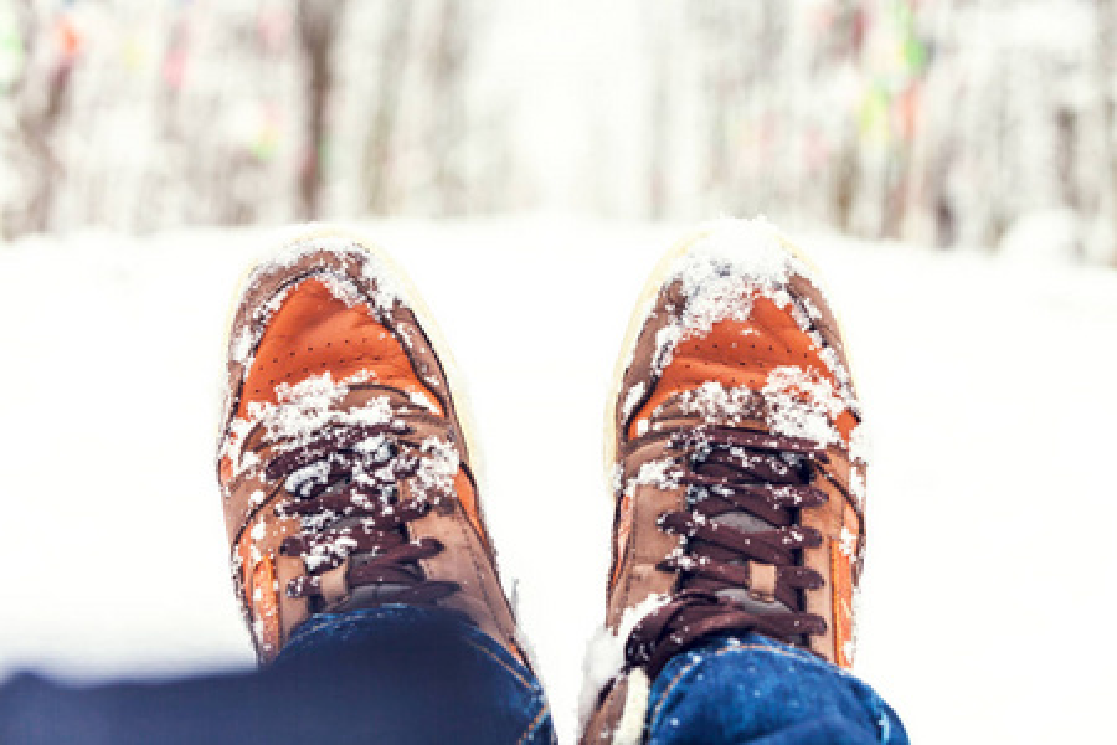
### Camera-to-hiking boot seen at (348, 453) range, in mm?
497

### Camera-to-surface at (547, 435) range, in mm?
584

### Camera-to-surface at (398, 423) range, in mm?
507

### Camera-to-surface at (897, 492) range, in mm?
549

